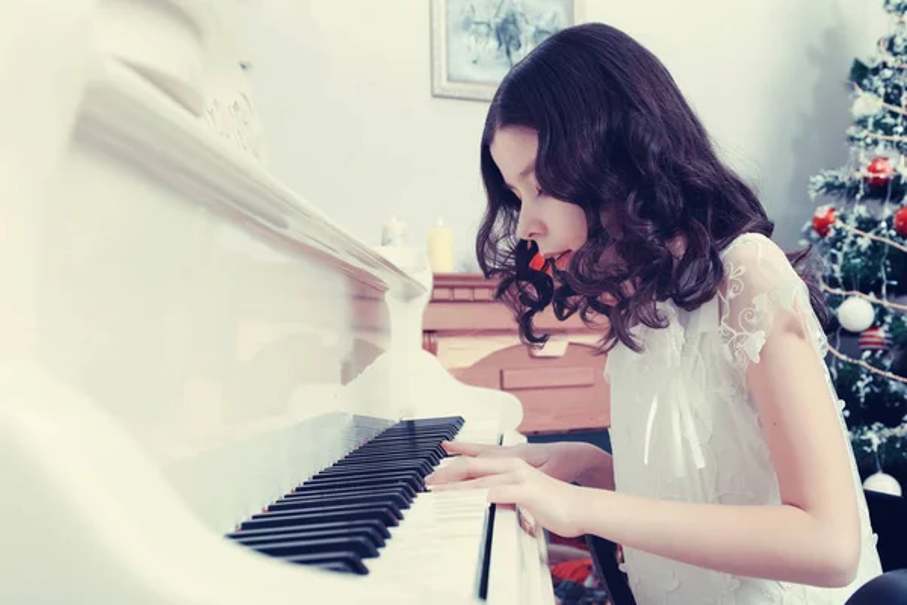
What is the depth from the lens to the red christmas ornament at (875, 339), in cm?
241.0
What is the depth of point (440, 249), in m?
2.26
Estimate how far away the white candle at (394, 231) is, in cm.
194.2
